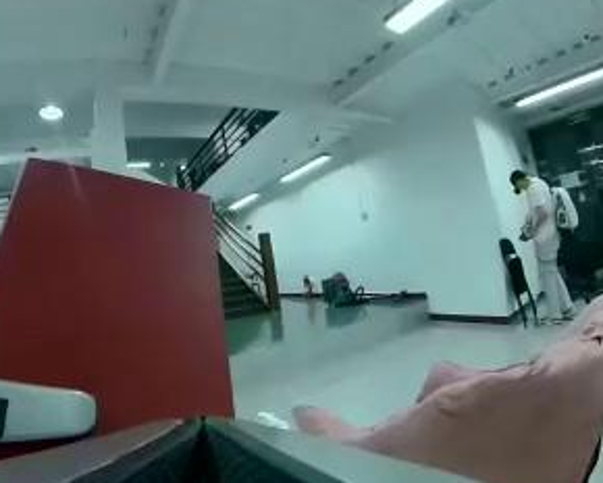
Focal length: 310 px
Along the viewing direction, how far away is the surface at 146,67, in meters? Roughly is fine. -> It's roughly 2.25m from the lens.
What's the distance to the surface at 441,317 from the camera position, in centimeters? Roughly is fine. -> 394cm from the camera.
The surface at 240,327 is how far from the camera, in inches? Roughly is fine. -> It's 145in away.
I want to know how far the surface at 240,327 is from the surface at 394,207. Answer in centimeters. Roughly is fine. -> The distance is about 261cm.
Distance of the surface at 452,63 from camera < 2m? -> no
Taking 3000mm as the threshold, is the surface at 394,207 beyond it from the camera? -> yes
